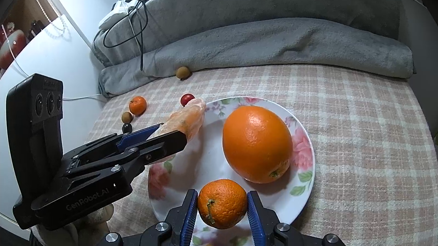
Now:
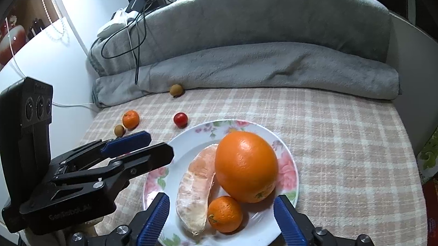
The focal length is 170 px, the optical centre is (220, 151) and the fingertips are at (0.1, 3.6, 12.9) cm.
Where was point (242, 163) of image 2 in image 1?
[252, 137]
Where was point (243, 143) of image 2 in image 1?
[252, 117]
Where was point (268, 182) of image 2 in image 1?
[283, 159]
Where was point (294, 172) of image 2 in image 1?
[309, 150]
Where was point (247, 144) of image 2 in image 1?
[256, 118]
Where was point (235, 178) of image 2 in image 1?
[245, 155]
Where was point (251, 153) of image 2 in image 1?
[262, 127]
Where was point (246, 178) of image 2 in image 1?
[258, 154]
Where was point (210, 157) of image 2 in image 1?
[219, 136]
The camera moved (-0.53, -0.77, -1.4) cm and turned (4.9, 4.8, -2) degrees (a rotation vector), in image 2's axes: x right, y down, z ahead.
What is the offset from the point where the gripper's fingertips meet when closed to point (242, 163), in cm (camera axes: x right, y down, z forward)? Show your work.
Match in image 1: (252, 137)
Lens distortion: too large to triangulate
Depth ≈ 14.4 cm
Right of the camera = (x − centre x) × depth ÷ focal length = (242 − 220) × 14.4 ÷ 170 = 1.9 cm
Down from the camera = (y − centre y) × depth ÷ focal length = (163 − 151) × 14.4 ÷ 170 = 1.0 cm
Offset = (right, down, depth) − fingertips = (1.9, 1.0, 14.4) − (0.1, 3.6, 12.9) = (1.8, -2.6, 1.5) cm
Would closing now pinch that exact spot? no
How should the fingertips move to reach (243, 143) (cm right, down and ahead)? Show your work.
Match in image 1: (252, 117)
Lens distortion: small
With the camera's turn undone = (252, 117) rotated by (-4.9, -4.8, 2) degrees = (238, 133)
Shift in y = 133 − 143 = -10 px
Pixels from centre = 133 − 151 = -18 px
Depth = (focal length × move down − pixels from centre × move ahead) ÷ shift = (170 × (-0.77) − (-18) × (-1.4)) ÷ (-10) = (-130.9 − 25.2) ÷ (-10) = -156.1 ÷ (-10) = 15.6 cm
Right of the camera = (x − centre x) × depth ÷ focal length = (243 − 220) × 15.6 ÷ 170 = 2.1 cm
Down from the camera = (y − centre y) × depth ÷ focal length = (143 − 151) × 15.6 ÷ 170 = -0.7 cm
Offset = (right, down, depth) − fingertips = (2.1, -0.7, 15.6) − (0.1, 3.6, 12.9) = (2.0, -4.3, 2.7) cm
Would closing now pinch that exact spot? no
